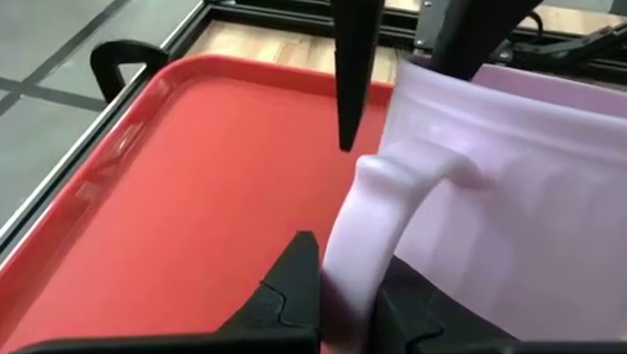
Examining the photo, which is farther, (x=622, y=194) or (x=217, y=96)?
(x=217, y=96)

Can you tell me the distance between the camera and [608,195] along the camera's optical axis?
0.087m

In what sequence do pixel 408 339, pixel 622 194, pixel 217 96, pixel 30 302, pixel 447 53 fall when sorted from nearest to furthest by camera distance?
pixel 408 339 → pixel 622 194 → pixel 447 53 → pixel 30 302 → pixel 217 96

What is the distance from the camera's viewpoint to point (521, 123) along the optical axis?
8.5cm

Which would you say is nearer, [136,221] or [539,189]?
[539,189]

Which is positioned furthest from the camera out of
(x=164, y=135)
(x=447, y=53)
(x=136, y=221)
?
(x=164, y=135)

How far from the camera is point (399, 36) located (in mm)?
586

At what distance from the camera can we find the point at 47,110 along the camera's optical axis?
1.808m

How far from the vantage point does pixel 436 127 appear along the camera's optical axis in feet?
0.320

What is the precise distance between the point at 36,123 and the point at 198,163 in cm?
169.2

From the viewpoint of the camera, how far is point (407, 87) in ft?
0.354

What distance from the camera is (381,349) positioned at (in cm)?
8.0

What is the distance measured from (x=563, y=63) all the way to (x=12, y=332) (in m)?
0.666

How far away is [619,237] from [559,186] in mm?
20

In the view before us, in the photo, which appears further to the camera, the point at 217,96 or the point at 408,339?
the point at 217,96

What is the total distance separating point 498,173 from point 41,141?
6.471 feet

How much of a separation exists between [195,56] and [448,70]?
472 millimetres

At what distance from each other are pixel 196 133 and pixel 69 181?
13.9cm

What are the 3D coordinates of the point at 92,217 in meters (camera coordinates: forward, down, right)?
(0.399, 0.039, -0.214)

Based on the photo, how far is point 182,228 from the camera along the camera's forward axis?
0.394 metres

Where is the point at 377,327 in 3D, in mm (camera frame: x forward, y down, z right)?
(81, 29, 12)

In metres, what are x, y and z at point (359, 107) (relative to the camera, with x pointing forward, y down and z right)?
(0.135, -0.022, 0.015)

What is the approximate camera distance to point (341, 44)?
0.408 feet
